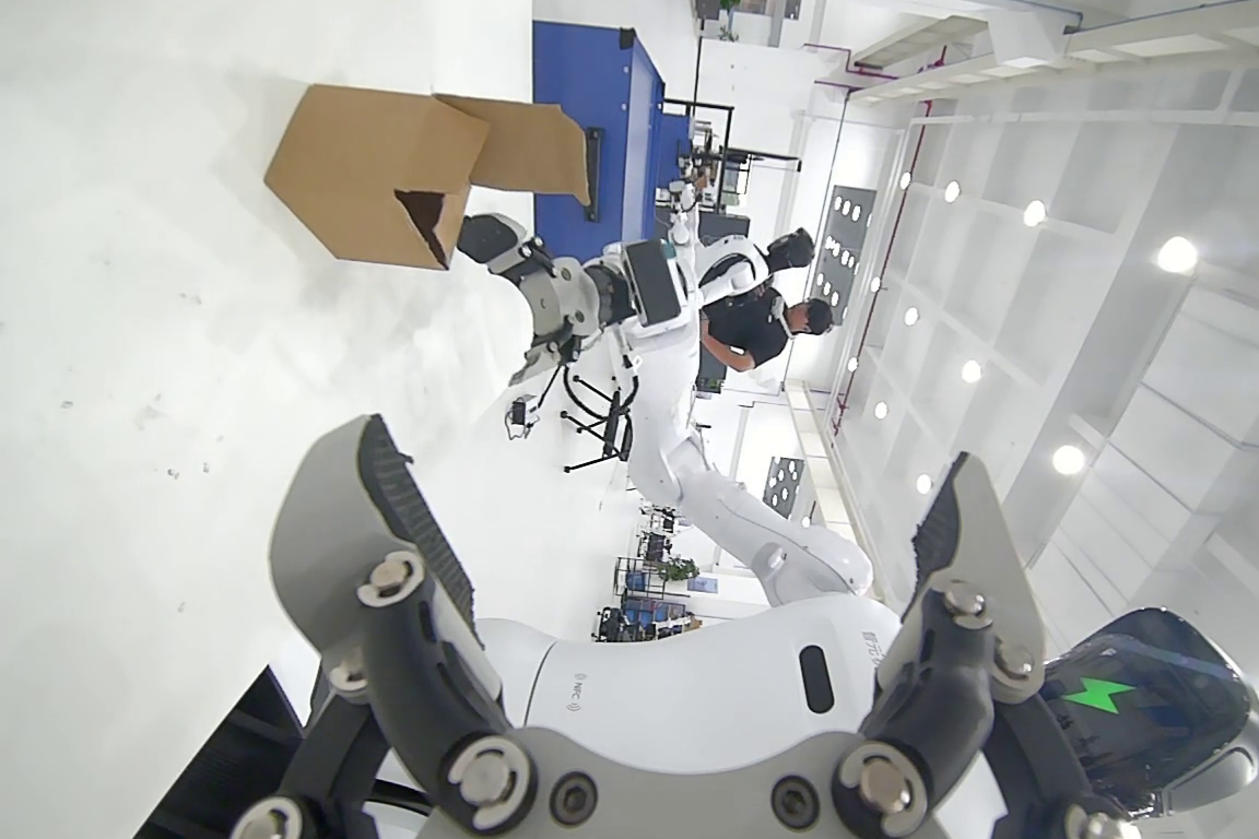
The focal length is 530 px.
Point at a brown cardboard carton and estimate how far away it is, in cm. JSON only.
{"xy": [380, 173], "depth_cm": 30.8}
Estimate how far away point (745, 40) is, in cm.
671.7
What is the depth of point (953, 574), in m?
0.088
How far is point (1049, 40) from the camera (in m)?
4.198
